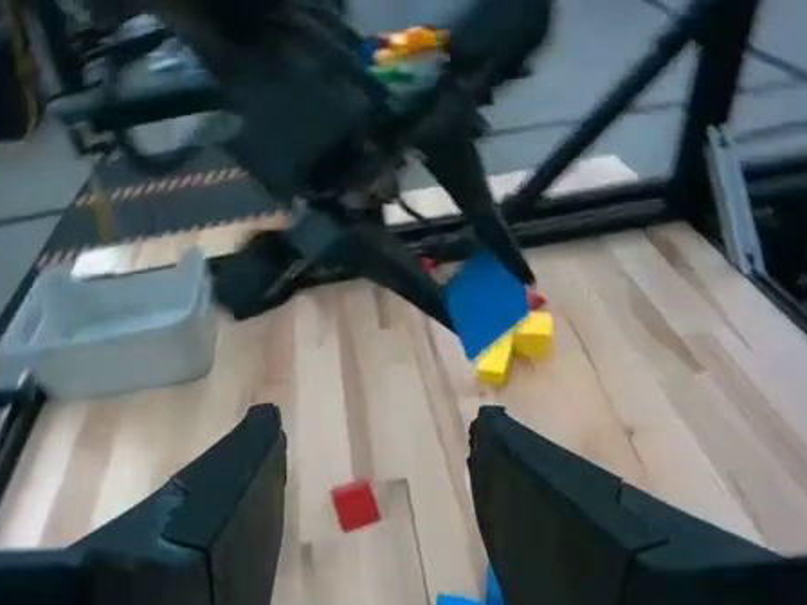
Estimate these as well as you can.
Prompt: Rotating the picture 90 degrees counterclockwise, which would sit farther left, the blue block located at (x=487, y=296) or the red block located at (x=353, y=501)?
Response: the blue block

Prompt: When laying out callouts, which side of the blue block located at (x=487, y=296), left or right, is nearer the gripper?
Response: left

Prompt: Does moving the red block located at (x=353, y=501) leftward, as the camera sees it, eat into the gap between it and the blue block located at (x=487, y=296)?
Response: no

